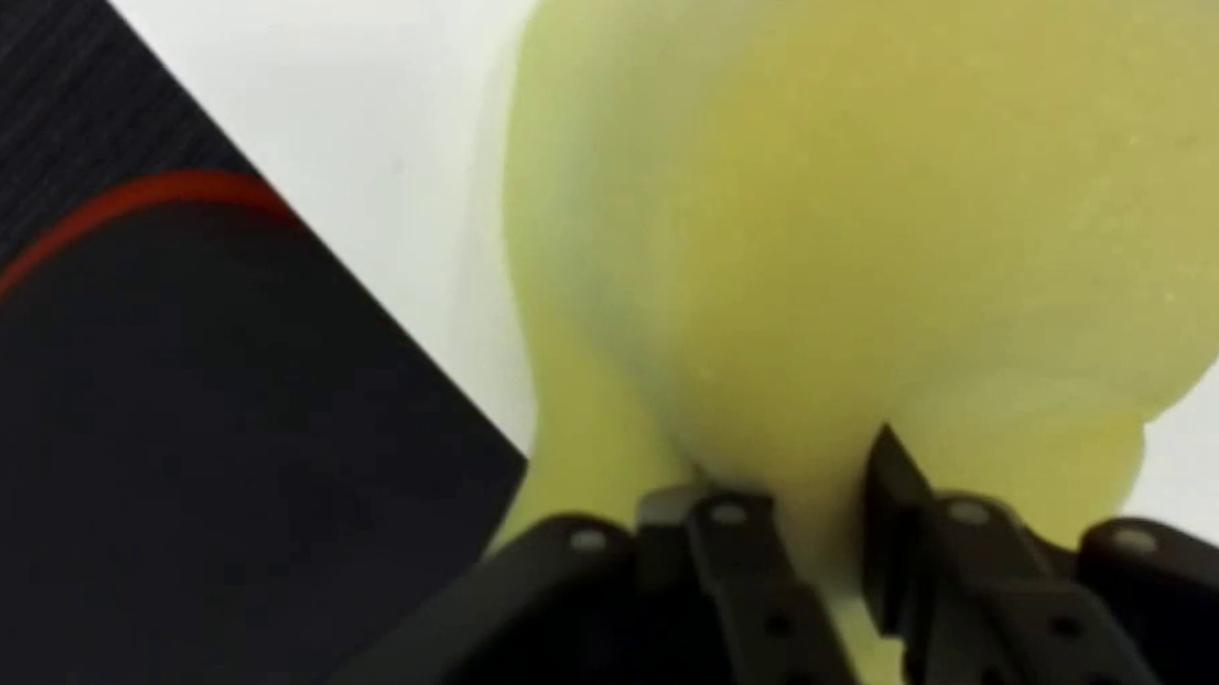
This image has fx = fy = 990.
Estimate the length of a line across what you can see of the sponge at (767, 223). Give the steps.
True size ~ 12.5 cm
Endpoints: (501, 118), (1188, 390)
Size in pixels = sqrt((1188 - 501)**2 + (390 - 118)**2) = 739 px
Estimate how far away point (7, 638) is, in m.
0.510
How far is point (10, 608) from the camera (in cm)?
50.6
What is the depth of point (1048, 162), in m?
0.133
